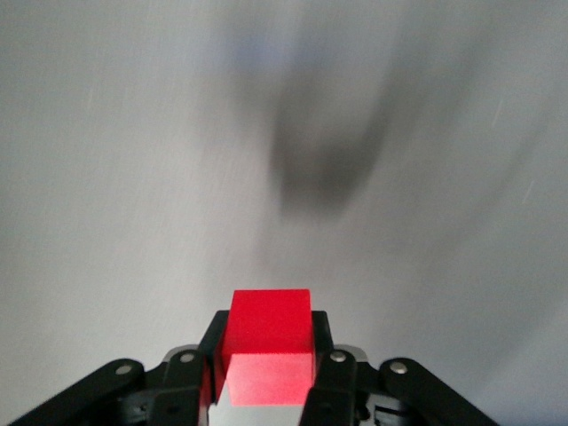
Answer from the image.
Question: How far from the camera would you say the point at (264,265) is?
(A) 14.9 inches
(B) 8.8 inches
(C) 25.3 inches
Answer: B

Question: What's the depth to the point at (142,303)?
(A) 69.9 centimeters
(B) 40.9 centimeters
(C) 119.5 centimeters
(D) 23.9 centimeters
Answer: D

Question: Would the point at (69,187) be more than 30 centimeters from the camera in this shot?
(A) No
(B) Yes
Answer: A

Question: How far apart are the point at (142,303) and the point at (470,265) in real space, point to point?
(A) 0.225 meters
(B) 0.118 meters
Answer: A

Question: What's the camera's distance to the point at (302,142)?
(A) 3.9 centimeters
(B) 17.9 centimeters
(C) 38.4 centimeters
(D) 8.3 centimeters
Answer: B

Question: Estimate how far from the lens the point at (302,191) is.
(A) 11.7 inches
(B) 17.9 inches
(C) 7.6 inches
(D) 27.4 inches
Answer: C

